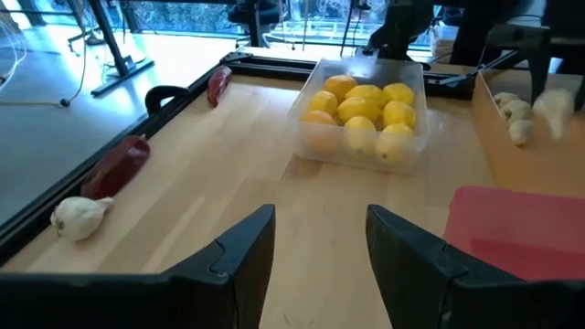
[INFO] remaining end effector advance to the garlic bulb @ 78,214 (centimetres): 18
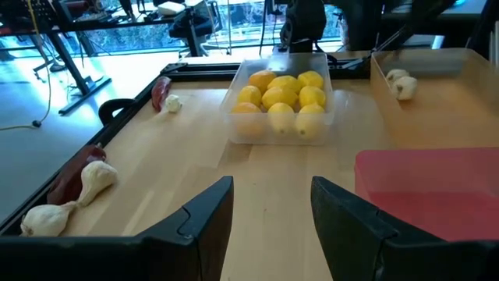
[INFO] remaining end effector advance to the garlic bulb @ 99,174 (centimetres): 24
